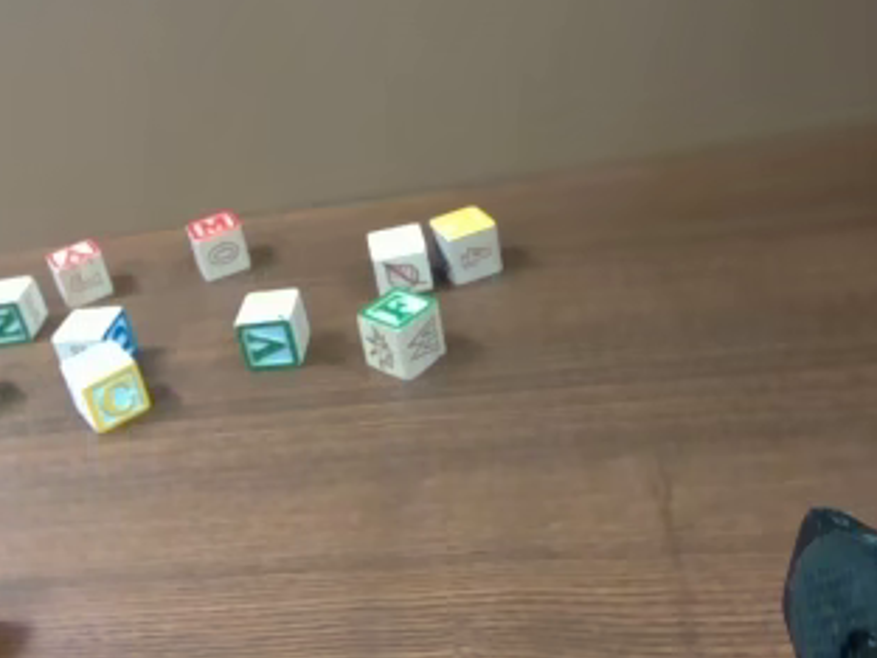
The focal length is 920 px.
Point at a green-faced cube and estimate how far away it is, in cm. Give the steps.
Pixel: (274, 330)
Edges: (268, 290), (275, 366)
Size in pixels = sqrt((275 - 268)^2 + (366 - 290)^2) = 76 px
True size ≈ 3.9 cm
Distance from the camera = focal length * true size / size in pixels = 920 * 3.9 / 76 = 47.2 cm
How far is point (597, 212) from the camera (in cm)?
55.0
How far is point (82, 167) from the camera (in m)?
0.646
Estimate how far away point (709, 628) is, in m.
0.287
